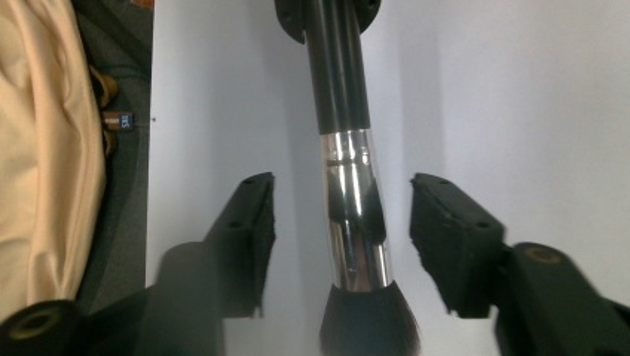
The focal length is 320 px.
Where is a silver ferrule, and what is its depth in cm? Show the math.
Pixel: (352, 198)
Edge pixels: (345, 132), (364, 292)
Apparent span = sqrt((364 - 345)^2 + (292 - 132)^2) = 161 px
Real span ≈ 4.4 cm
Depth = focal length * real span / apparent span = 320 * 4.4 / 161 = 8.7 cm
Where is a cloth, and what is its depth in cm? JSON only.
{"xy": [51, 135], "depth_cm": 20.8}
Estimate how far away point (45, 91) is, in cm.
20.7
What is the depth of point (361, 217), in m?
0.087
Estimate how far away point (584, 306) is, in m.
0.052
